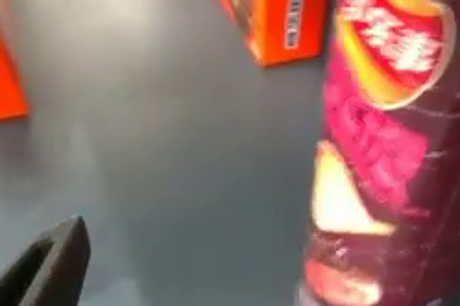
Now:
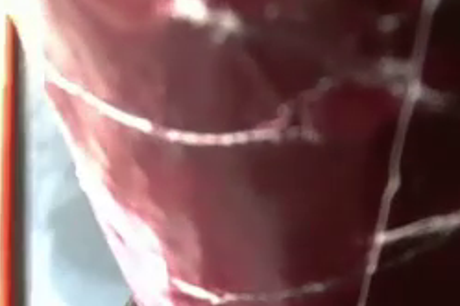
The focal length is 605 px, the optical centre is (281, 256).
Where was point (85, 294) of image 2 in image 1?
out of view
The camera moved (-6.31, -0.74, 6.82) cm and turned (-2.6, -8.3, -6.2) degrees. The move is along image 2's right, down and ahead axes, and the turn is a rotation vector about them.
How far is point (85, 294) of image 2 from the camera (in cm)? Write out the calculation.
Match in image 1: out of view, so can't triangulate
Depth by eye: about 22.8 cm
